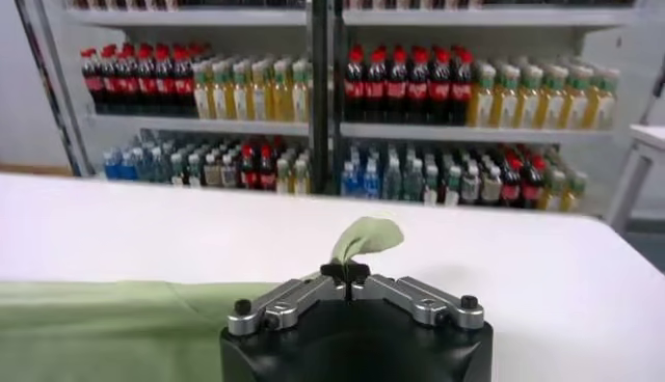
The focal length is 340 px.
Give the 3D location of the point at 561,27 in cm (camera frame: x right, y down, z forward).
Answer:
(86.2, -64.4, 128.9)

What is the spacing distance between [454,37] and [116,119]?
1312mm

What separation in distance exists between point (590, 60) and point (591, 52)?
0.110 ft

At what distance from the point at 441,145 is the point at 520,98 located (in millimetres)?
360

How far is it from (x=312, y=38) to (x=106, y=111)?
87.6cm

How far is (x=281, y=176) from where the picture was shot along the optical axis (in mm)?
1313

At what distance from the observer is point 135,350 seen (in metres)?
0.29

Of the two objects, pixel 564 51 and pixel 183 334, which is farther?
pixel 564 51

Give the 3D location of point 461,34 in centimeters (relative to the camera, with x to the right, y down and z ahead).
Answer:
(48.7, -62.2, 130.5)

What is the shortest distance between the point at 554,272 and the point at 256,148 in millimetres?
1148

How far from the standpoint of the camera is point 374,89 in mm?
1157

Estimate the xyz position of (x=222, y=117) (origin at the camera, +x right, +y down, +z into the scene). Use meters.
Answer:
(-0.410, -0.290, 1.253)

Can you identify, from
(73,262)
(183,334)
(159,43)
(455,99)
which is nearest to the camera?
(183,334)

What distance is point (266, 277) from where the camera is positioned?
0.37 metres

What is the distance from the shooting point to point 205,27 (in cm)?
140.3

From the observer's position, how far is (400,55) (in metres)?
1.13

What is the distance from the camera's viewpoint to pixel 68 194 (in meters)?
0.54

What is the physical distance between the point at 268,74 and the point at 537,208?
1079 mm

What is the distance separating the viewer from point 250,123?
1.22 metres

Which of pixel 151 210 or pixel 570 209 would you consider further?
pixel 570 209

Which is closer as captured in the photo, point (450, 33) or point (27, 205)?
point (27, 205)

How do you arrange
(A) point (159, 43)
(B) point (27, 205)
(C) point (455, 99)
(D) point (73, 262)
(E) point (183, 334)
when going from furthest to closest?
1. (A) point (159, 43)
2. (C) point (455, 99)
3. (B) point (27, 205)
4. (D) point (73, 262)
5. (E) point (183, 334)

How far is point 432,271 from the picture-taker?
38.1cm
